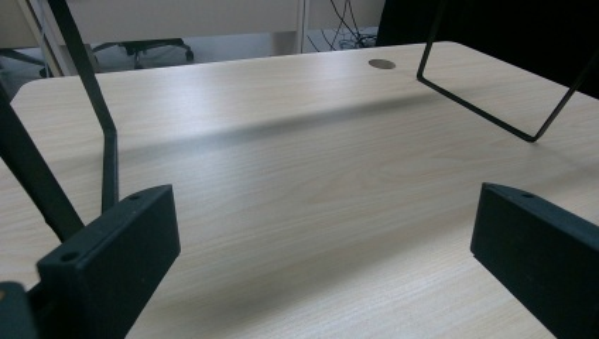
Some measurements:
- pixel (403, 187) range from camera: 252 millimeters.
- Distance (pixel (403, 187), pixel (345, 89)): 190 millimeters.
- depth reading for pixel (247, 40): 2388 millimeters.
- spatial distance pixel (134, 235) to pixel (247, 40): 2561 millimeters.
- farther from viewpoint pixel (561, 202) vs pixel (134, 235): Pixel (561, 202).
- pixel (228, 195) camera depth: 237 millimeters.
